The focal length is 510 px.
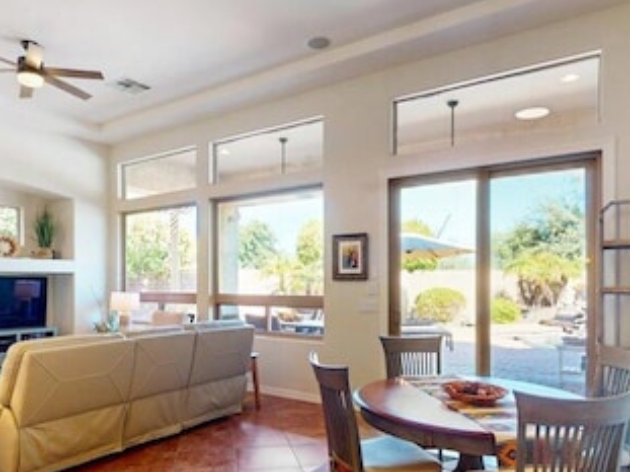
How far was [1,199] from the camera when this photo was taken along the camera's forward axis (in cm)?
699

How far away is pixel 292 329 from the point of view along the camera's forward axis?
587 centimetres

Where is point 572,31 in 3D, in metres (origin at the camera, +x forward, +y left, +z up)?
(4.33, -2.02, 1.59)

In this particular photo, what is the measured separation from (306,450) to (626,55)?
3.88 m

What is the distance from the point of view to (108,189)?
25.4 ft

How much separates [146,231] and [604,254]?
19.1 ft

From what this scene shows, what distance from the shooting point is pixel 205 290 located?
6483mm

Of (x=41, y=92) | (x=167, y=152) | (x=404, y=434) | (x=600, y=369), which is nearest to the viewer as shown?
(x=404, y=434)

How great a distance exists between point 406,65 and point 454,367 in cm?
291

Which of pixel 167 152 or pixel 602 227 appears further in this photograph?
pixel 167 152

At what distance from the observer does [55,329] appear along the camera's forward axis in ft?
24.1

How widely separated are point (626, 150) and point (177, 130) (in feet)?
16.9

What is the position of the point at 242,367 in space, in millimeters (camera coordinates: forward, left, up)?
(4850, 727, -1303)

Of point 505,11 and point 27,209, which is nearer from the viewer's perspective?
point 505,11

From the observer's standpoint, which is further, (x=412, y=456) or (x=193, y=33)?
(x=193, y=33)

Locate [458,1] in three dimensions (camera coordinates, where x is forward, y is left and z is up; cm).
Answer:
(427, -111, 182)

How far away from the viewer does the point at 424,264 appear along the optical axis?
5.01 m

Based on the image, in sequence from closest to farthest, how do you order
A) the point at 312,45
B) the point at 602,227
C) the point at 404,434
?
1. the point at 404,434
2. the point at 602,227
3. the point at 312,45

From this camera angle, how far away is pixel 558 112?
4.43 m

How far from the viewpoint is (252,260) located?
6.29 m

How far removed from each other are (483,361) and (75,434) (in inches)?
135

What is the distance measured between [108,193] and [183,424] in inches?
181

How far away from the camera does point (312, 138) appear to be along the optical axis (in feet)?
19.4
